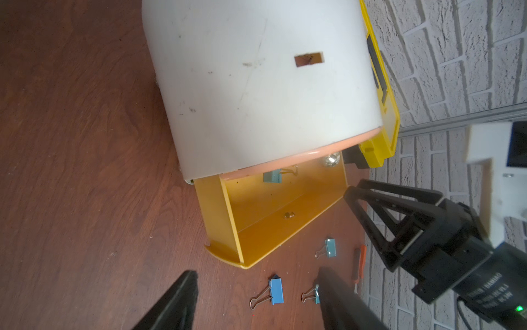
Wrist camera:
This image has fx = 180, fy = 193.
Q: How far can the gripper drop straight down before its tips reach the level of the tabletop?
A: 9.3 inches
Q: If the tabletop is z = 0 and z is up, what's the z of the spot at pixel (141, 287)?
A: 0.0 inches
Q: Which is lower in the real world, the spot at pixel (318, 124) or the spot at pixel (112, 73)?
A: the spot at pixel (112, 73)
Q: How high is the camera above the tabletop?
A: 12.3 inches
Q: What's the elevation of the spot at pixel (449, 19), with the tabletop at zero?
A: 11.1 inches
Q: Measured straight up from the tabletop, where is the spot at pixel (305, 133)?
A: 9.2 inches
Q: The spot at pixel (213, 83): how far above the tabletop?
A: 7.4 inches
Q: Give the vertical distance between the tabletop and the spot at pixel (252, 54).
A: 8.5 inches
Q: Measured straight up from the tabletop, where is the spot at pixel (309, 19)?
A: 9.5 inches
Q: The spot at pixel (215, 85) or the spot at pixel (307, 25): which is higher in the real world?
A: the spot at pixel (307, 25)
